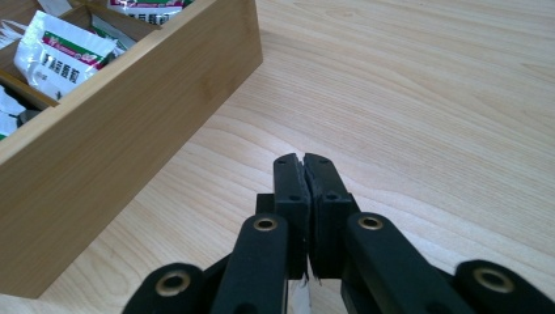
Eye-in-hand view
From the camera's viewpoint, the farther of the spot at x=138, y=178 and the spot at x=388, y=37 is the spot at x=388, y=37.
The distance from the spot at x=104, y=195 to the spot at x=388, y=37 is 10.3 in.
From where the picture was taken, the spot at x=169, y=50 is about 6.4 in away.
In this image, the spot at x=381, y=145 is behind the spot at x=172, y=275 by roughly 5.5 in.
From the spot at x=169, y=50 to the spot at x=138, y=178 it is 3.2 in.
Looking through the camera, the spot at x=104, y=195 is about 6.5 in away.
The depth of the spot at x=135, y=139 is 6.6 in.
Measured in 3D, the distance from the spot at x=135, y=139 to the spot at x=172, y=275 is 5.2 in.
